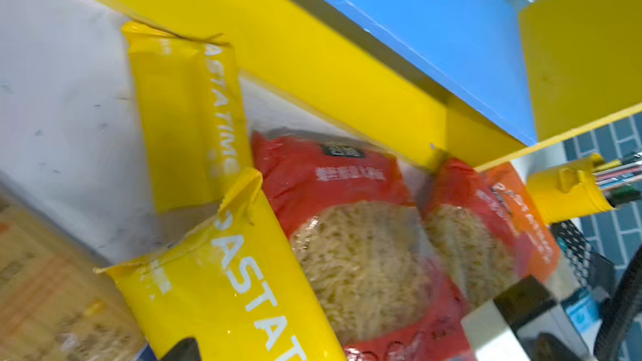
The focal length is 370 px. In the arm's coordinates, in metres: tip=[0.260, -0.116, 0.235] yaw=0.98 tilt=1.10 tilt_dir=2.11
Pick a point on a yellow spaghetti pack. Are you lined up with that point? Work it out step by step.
Yellow spaghetti pack: pixel (222, 289)
Going straight down, the gripper lands at: (151, 347)
Gap right in the picture ≈ 0.007 m
Gap up in the picture ≈ 0.025 m
Picture right, in the arm's axes = (cos(yaw), sin(yaw)) = (cos(0.98), sin(0.98)) = (0.557, 0.830)
Picture up, in the arm's axes = (-sin(yaw), cos(yaw)) = (-0.830, 0.557)
Move = gap right * picture right + gap up * picture up = 0.007 * (0.557, 0.830) + 0.025 * (-0.830, 0.557) = (-0.017, 0.020) m
Goal = tip + move = (0.260, -0.116) + (-0.017, 0.020) = (0.243, -0.096) m
Length of the move = sqrt((-0.017)^2 + 0.020^2) = 0.026 m
Lined up (within 0.02 m)? 0.026 >= 0.02, so no
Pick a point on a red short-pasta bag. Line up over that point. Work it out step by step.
Red short-pasta bag: pixel (335, 191)
Going straight down, the gripper lands at: (151, 347)
Gap right in the picture ≈ 0.113 m
Gap up in the picture ≈ 0.110 m
Picture right, in the arm's axes = (cos(yaw), sin(yaw)) = (cos(0.98), sin(0.98)) = (0.557, 0.830)
Picture up, in the arm's axes = (-sin(yaw), cos(yaw)) = (-0.830, 0.557)
Move = gap right * picture right + gap up * picture up = 0.113 * (0.557, 0.830) + 0.110 * (-0.830, 0.557) = (-0.028, 0.155) m
Goal = tip + move = (0.260, -0.116) + (-0.028, 0.155) = (0.232, 0.039) m
Length of the move = sqrt((-0.028)^2 + 0.155^2) = 0.158 m
Lined up to begin with (within 0.02 m)? 0.158 >= 0.02, so no
